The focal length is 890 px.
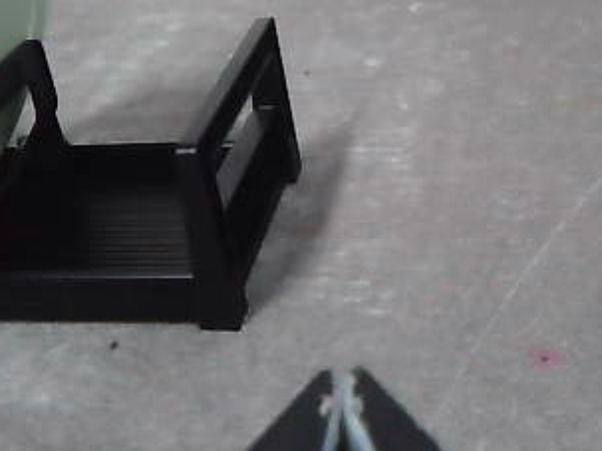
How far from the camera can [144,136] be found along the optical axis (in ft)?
1.595

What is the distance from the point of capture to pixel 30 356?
0.344 meters

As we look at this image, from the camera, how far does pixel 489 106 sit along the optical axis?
0.453 m

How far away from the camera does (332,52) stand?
0.539 meters

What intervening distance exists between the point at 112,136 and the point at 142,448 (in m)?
0.236

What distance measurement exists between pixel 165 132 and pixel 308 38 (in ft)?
0.421

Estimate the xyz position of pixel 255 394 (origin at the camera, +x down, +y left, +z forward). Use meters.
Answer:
(0.058, 0.016, 0.308)

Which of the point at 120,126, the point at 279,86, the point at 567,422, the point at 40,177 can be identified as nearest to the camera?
the point at 567,422

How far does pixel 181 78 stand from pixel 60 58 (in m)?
0.102

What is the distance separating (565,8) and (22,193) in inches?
13.22

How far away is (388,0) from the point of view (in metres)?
0.595

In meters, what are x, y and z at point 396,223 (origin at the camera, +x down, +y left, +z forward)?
(-0.001, -0.041, 0.380)

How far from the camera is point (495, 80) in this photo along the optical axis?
476 mm

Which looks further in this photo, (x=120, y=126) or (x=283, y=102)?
(x=120, y=126)

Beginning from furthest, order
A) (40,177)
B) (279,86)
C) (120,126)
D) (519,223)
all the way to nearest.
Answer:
(120,126)
(40,177)
(279,86)
(519,223)

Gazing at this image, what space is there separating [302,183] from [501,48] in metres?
0.167

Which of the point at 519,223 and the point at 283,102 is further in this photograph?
the point at 283,102

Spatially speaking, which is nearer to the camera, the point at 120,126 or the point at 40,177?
the point at 40,177

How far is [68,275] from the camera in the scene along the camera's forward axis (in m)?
0.350

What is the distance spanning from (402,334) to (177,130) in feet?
0.700

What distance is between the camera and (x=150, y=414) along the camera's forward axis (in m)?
0.308

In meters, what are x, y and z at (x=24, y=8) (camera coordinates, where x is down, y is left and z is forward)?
(-0.095, 0.120, 0.397)

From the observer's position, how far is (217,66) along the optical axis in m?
0.548
